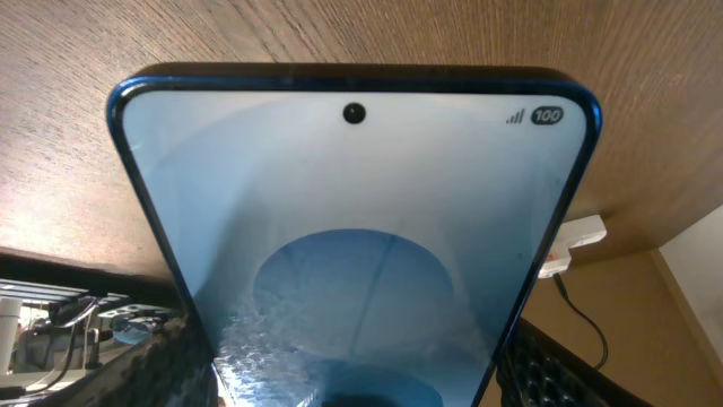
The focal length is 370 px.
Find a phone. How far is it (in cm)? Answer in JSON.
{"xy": [355, 188], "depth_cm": 6.3}
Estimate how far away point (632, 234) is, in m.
0.62
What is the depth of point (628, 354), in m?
0.73
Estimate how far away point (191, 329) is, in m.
0.08
